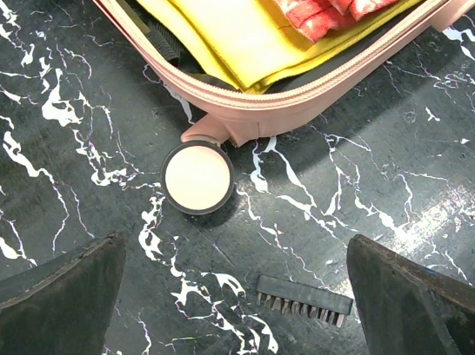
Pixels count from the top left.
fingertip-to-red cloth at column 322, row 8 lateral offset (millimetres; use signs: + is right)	+62
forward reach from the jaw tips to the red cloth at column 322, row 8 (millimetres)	195
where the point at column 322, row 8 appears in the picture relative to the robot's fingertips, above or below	above
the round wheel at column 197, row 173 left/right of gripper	left
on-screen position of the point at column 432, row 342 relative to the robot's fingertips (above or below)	below
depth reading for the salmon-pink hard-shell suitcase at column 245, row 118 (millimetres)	228
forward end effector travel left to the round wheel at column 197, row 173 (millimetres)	103
